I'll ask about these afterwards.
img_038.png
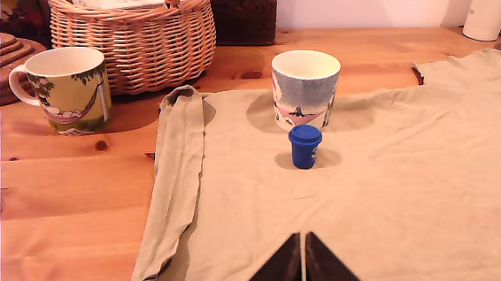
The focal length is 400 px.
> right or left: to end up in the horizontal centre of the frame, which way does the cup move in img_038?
right
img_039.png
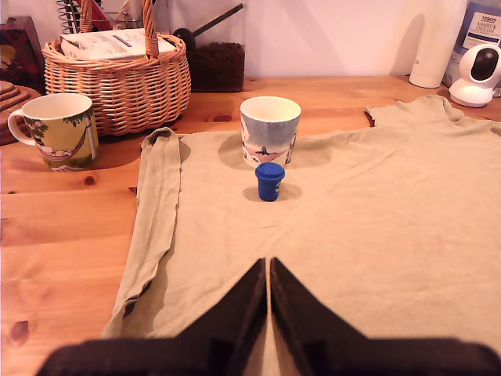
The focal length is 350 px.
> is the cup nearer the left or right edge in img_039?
left
